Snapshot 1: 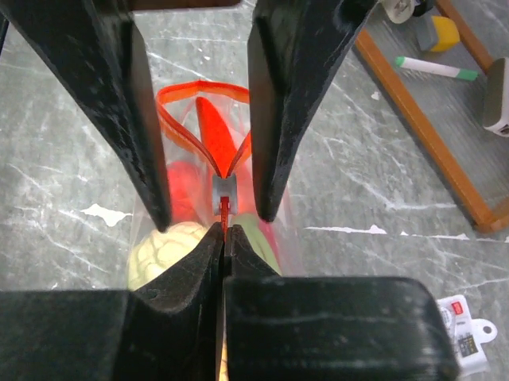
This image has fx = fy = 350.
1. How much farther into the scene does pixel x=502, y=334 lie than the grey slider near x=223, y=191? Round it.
0.28 m.
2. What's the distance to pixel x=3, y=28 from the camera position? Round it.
0.34 m.
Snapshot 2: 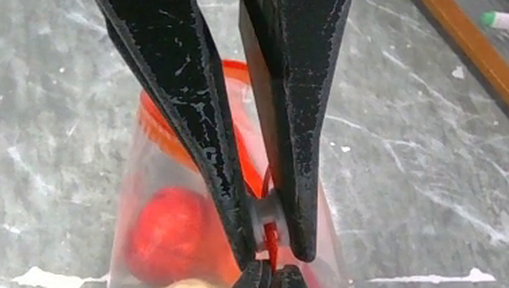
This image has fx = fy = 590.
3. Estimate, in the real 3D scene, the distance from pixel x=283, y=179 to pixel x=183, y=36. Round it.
0.05 m.
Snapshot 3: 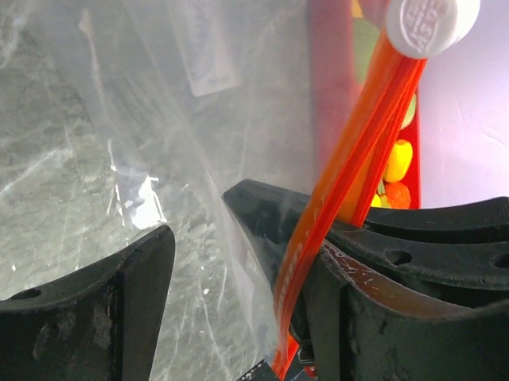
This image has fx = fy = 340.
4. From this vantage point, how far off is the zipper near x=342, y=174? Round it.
0.11 m.
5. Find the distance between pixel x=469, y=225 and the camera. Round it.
0.14 m.
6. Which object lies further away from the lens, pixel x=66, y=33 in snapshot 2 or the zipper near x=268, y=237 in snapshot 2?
Pixel x=66, y=33 in snapshot 2.
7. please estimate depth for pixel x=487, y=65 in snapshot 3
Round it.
0.64 m.
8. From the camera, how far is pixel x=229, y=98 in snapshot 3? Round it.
0.42 m.
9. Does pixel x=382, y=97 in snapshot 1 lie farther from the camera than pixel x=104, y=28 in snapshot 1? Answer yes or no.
Yes.
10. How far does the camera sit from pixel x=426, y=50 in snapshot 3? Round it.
0.08 m.
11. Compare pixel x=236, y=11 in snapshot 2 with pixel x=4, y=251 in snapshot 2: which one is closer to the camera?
Pixel x=4, y=251 in snapshot 2.
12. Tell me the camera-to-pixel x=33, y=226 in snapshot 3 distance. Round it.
0.27 m.
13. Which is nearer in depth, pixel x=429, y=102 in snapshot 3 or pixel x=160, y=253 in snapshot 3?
Pixel x=160, y=253 in snapshot 3.
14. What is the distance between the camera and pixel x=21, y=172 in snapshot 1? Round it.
0.31 m.
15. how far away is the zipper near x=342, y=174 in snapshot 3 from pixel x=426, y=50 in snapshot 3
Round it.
0.04 m.
